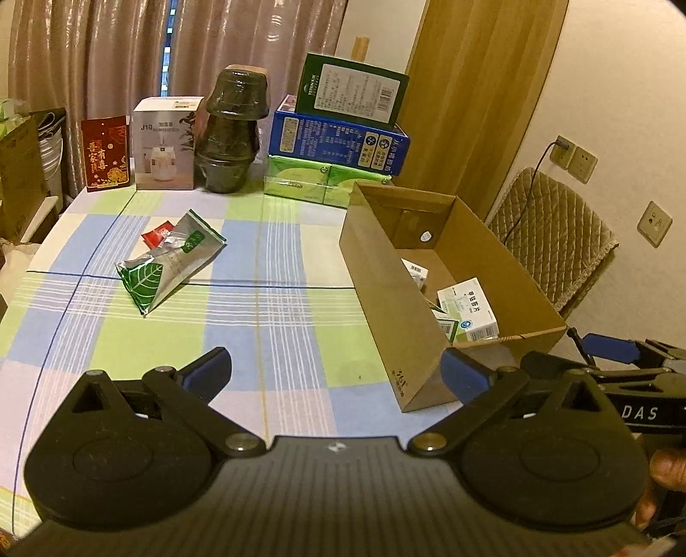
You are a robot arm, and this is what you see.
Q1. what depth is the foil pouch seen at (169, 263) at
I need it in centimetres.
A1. The z-distance from the camera to the foil pouch seen at (169, 263) is 39.9 cm.

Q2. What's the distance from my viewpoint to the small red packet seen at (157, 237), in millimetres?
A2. Relative to the camera, the small red packet seen at (157, 237) sits at a depth of 459 mm.

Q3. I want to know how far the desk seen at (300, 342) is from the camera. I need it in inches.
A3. The estimated depth of the desk seen at (300, 342) from the camera is 15.8 in.

